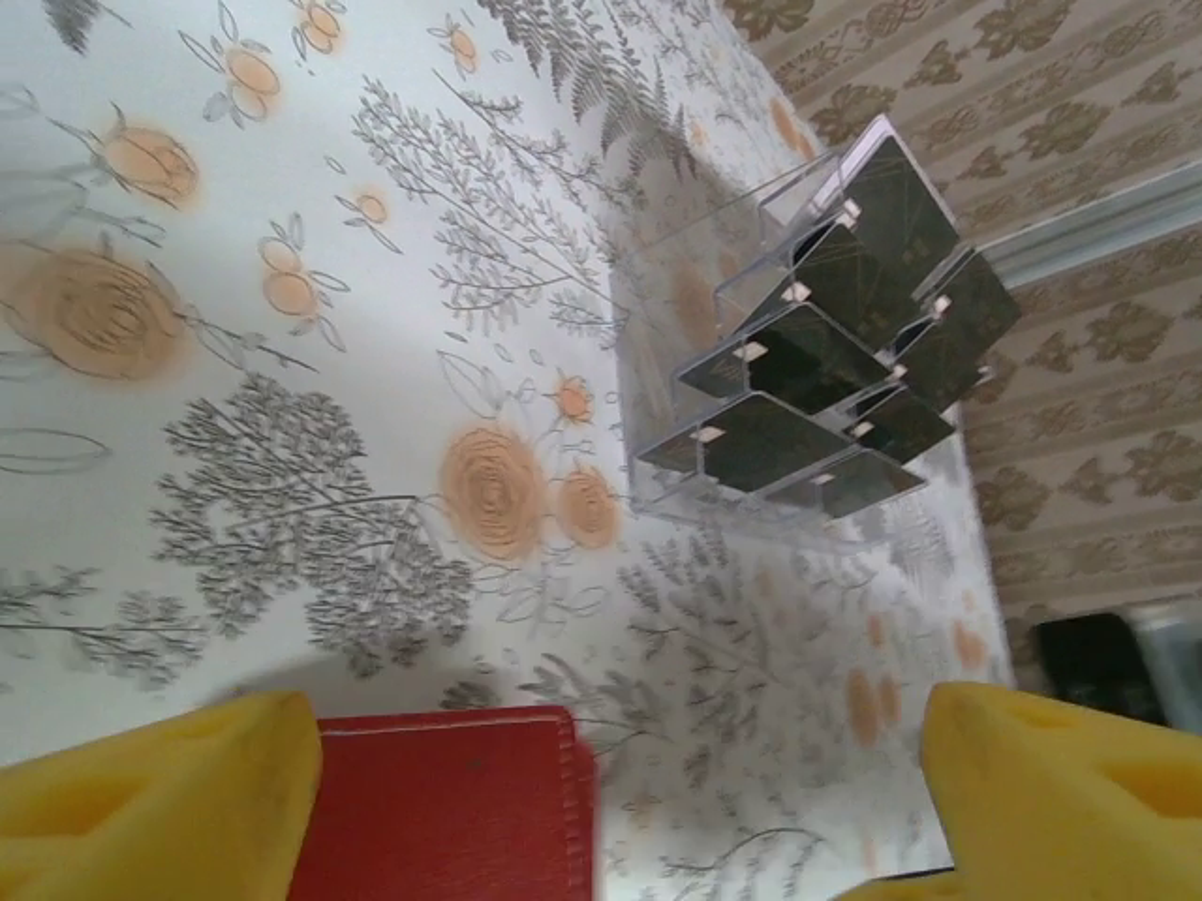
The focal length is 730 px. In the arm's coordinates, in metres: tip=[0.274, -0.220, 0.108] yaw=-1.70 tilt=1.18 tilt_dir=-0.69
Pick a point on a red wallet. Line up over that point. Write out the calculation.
Red wallet: pixel (457, 806)
Going straight down, the gripper lands at: (255, 751)
Error right in the picture: about 0.030 m
Error up in the picture: about -0.010 m
Picture right, in the arm's axes = (cos(yaw), sin(yaw)) = (cos(-1.70), sin(-1.70)) = (-0.129, -0.992)
Picture up, in the arm's axes = (-sin(yaw), cos(yaw)) = (0.992, -0.129)
Move = error right * picture right + error up * picture up = 0.030 * (-0.129, -0.992) + (-0.010) * (0.992, -0.129) = (-0.014, -0.028) m
Goal = tip + move = (0.274, -0.220) + (-0.014, -0.028) = (0.260, -0.248) m
Distance to move = sqrt((-0.014)^2 + (-0.028)^2) = 0.031 m
Lined up before the move (within 0.02 m)? 0.031 >= 0.02, so no
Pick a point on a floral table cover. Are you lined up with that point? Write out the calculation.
Floral table cover: pixel (314, 235)
Going straight down, the gripper lands at: (255, 751)
Error right in the picture: about -0.012 m, ignoring height (the point only appears right of the landing spot because of the viewpoint)
Error up in the picture: about 0.124 m
Picture right, in the arm's axes = (cos(yaw), sin(yaw)) = (cos(-1.70), sin(-1.70)) = (-0.129, -0.992)
Picture up, in the arm's axes = (-sin(yaw), cos(yaw)) = (0.992, -0.129)
Move = error right * picture right + error up * picture up = -0.012 * (-0.129, -0.992) + 0.124 * (0.992, -0.129) = (0.125, -0.004) m
Goal = tip + move = (0.274, -0.220) + (0.125, -0.004) = (0.399, -0.224) m
Distance to move = sqrt(0.125^2 + (-0.004)^2) = 0.125 m
Lined up (within 0.02 m)? 0.125 >= 0.02, so no
